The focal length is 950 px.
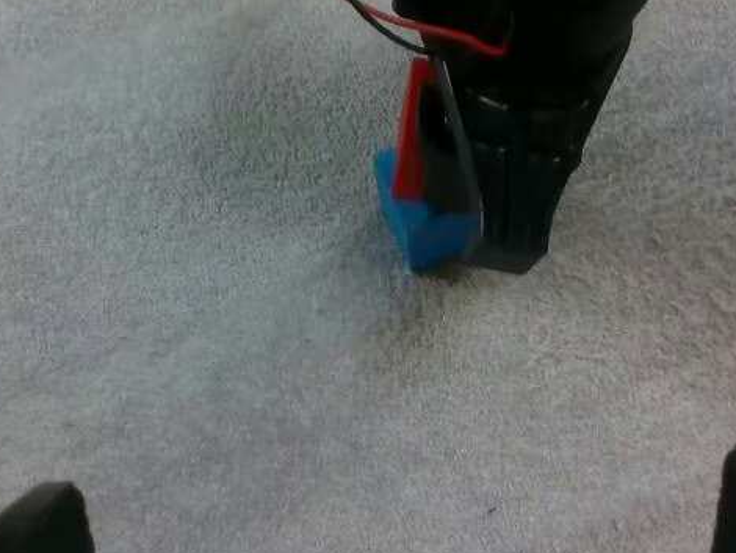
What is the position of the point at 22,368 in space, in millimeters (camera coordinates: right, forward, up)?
(-128, 353, -34)

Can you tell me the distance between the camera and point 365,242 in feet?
1.21

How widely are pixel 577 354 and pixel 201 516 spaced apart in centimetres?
14.4

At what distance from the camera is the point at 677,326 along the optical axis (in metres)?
0.35

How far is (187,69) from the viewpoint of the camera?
0.41m

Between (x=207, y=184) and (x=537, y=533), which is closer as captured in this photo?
(x=537, y=533)

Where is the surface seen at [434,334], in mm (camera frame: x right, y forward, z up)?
(24, 350, -21)

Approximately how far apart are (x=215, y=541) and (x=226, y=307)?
8.7 cm

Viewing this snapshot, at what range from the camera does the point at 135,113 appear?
1.327 feet

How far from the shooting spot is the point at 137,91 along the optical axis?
1.345 feet

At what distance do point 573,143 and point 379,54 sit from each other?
16.3cm

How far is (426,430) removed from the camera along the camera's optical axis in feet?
1.09

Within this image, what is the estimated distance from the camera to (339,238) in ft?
1.22

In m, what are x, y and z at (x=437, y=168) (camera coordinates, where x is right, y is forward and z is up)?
(0.022, 0.298, 0.034)

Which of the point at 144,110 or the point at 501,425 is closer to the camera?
the point at 501,425

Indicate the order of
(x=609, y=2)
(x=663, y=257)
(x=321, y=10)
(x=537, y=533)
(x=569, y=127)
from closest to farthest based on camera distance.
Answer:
1. (x=609, y=2)
2. (x=569, y=127)
3. (x=537, y=533)
4. (x=663, y=257)
5. (x=321, y=10)

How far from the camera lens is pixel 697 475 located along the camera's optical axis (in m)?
0.32

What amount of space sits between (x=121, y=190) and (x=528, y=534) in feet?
0.68

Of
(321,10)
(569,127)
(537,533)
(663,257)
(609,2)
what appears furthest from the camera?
(321,10)

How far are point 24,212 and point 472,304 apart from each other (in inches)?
7.22

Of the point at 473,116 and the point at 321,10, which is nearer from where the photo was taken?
the point at 473,116

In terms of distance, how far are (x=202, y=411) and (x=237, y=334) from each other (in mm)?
32

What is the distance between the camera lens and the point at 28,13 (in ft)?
1.43
